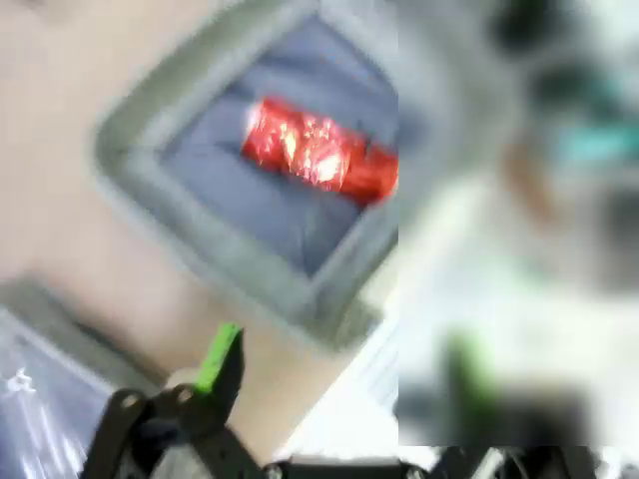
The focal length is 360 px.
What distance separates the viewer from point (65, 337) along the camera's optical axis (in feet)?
0.625

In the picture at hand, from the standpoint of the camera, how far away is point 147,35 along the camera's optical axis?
10.39 inches

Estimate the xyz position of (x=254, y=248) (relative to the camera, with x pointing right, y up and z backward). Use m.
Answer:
(-0.053, -0.003, -0.290)

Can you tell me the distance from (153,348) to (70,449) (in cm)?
14.2

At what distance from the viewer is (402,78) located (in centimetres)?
33.6

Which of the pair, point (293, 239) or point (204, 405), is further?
point (293, 239)

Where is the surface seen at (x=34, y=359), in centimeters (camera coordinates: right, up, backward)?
(-24.5, -9.9, -23.1)

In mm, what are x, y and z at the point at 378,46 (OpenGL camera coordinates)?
(59, 198, -322)

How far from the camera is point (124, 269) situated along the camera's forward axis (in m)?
0.265

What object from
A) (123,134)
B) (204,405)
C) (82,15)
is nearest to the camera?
(204,405)

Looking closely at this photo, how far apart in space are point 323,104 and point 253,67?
72 millimetres

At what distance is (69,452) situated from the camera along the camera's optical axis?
0.238 m

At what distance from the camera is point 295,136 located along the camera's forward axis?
25.6 cm

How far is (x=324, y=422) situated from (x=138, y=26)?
0.418 metres

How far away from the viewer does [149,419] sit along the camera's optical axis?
3.19 inches

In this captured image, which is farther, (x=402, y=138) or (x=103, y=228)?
(x=402, y=138)

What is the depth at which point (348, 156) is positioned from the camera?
26.8cm

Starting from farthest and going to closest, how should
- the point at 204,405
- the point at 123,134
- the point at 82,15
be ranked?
the point at 82,15 → the point at 123,134 → the point at 204,405

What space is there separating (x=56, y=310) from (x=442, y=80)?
400mm

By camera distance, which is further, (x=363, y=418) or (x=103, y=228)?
(x=363, y=418)

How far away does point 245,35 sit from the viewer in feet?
0.851

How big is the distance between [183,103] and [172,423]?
0.244 m

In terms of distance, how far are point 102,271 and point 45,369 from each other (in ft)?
0.348
